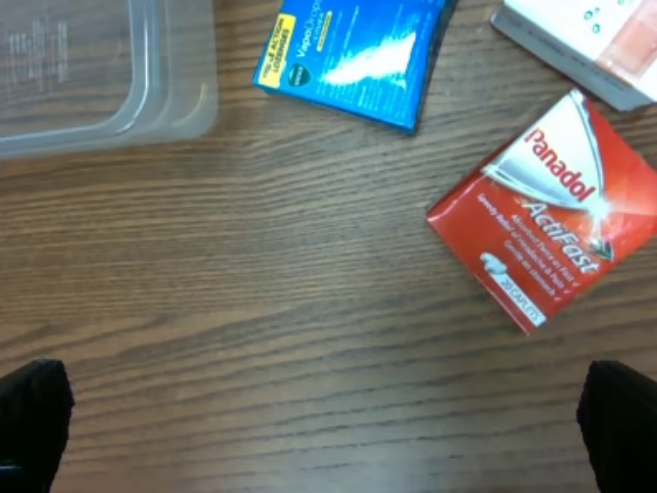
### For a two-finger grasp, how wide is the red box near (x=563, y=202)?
3.4 inches

